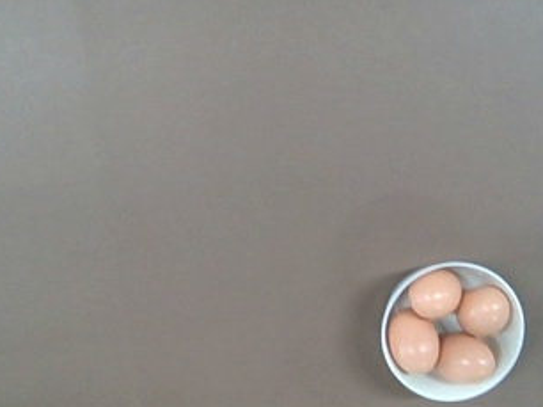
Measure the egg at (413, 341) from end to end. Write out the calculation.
Real size ≈ 4.8 cm
Opposite edges: (413, 313), (413, 372)
Size in pixels = 372 - 313 = 59 px
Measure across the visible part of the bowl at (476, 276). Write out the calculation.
Real size ≈ 11.7 cm
Opposite edges: (452, 262), (452, 400)
Size in pixels = 400 - 262 = 138 px
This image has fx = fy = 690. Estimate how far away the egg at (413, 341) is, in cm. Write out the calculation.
Distance from the camera = focal length * real size / size in pixels = 690 * 4.8 / 59 = 56.1 cm
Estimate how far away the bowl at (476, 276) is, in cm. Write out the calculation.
Distance from the camera = focal length * real size / size in pixels = 690 * 11.7 / 138 = 58.5 cm
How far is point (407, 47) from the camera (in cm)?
57.2
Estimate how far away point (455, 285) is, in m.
0.57
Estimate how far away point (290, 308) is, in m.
0.61
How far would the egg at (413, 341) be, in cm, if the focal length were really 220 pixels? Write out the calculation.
Distance from the camera = focal length * real size / size in pixels = 220 * 4.8 / 59 = 17.9 cm
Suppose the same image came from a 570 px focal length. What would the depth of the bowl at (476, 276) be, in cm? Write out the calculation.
Distance from the camera = focal length * real size / size in pixels = 570 * 11.7 / 138 = 48.3 cm
